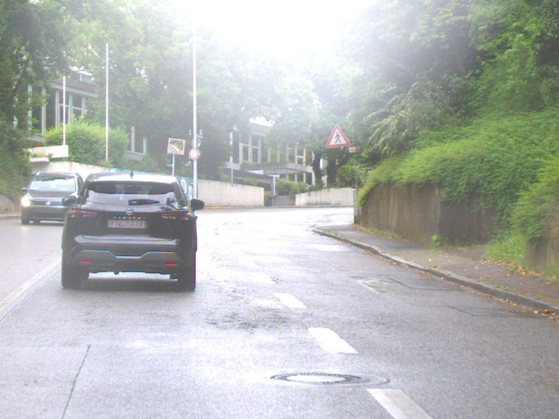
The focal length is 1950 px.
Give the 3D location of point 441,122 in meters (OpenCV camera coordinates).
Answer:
(3.91, -2.10, 47.58)

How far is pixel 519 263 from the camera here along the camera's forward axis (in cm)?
3413

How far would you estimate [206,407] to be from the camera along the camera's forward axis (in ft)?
43.8

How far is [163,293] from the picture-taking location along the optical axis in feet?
84.8

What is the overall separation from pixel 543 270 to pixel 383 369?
51.9ft

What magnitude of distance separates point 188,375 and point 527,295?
12206 mm

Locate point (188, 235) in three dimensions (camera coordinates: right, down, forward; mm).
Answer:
(-1182, 333, 25398)

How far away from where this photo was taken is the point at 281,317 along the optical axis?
22.1 meters

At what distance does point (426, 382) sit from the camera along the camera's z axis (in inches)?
608

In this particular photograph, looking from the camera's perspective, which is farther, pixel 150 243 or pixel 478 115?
pixel 478 115

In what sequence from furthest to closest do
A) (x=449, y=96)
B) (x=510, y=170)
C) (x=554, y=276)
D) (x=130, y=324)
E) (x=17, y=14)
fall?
(x=17, y=14)
(x=449, y=96)
(x=510, y=170)
(x=554, y=276)
(x=130, y=324)

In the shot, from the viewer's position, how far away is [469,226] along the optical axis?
42.8 meters

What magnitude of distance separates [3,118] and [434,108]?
34.8 m

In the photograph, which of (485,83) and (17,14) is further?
(17,14)

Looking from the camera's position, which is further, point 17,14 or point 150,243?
point 17,14

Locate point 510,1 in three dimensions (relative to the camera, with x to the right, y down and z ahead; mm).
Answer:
(5647, -5043, 48138)

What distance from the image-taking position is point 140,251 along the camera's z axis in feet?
83.2

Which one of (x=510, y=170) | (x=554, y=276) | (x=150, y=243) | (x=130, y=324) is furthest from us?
(x=510, y=170)

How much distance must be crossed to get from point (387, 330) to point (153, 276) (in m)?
5.49

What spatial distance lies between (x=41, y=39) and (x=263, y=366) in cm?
6054

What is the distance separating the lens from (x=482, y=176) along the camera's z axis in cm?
4259

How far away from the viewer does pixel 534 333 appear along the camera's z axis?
69.7 feet

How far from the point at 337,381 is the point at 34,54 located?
212 ft
